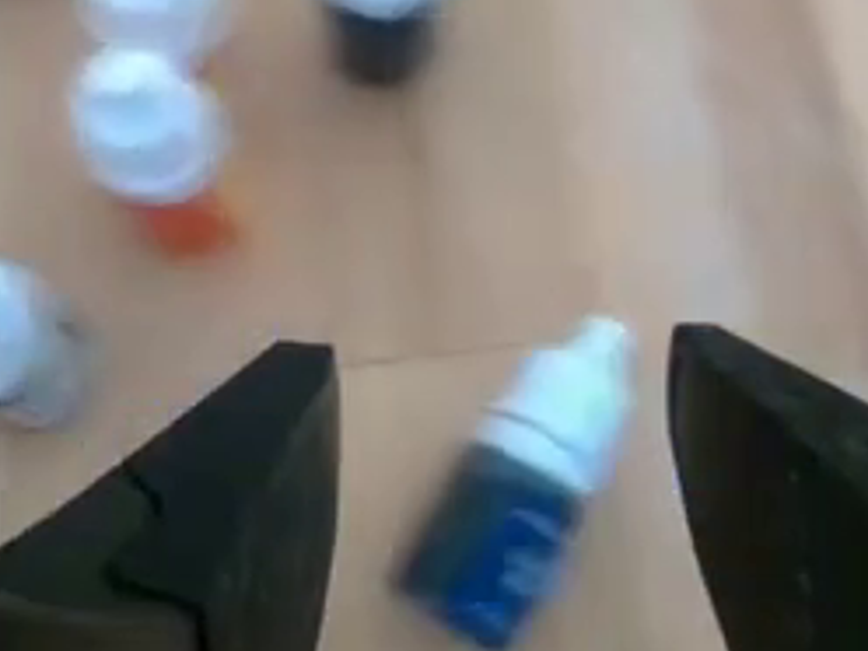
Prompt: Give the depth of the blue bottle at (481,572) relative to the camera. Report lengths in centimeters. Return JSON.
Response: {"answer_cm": 14.6}

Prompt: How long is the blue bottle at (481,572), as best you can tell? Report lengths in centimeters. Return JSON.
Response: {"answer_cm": 5.0}

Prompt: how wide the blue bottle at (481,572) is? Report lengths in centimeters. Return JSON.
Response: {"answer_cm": 1.7}

